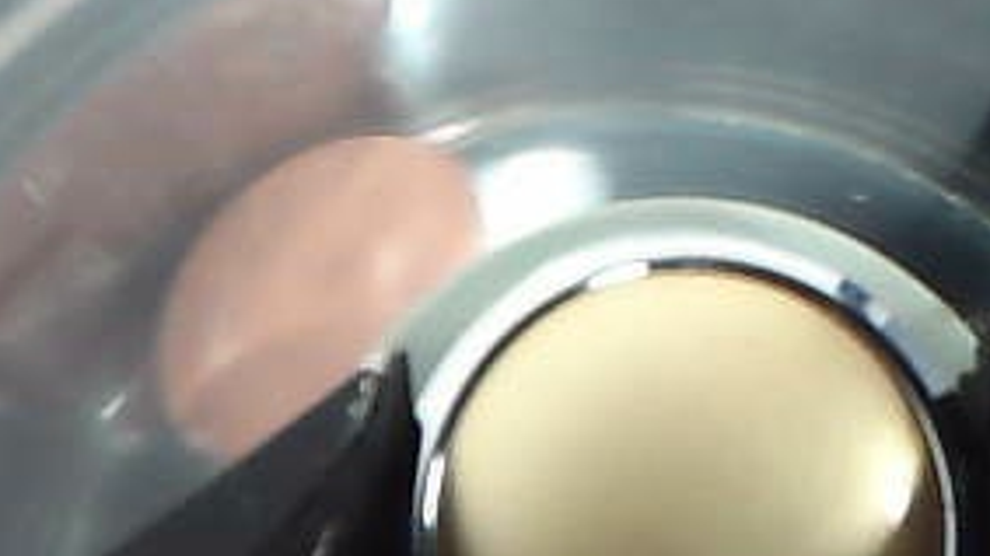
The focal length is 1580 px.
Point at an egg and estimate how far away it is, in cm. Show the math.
Pixel: (309, 288)
Edge pixels: (163, 403), (445, 152)
Apparent span = sqrt((445 - 163)^2 + (403 - 152)^2) = 378 px
Real span ≈ 5.4 cm
Depth = focal length * real span / apparent span = 1580 * 5.4 / 378 = 22.6 cm
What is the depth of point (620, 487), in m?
0.110
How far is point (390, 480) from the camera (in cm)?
11.7
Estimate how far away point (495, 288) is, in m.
0.127
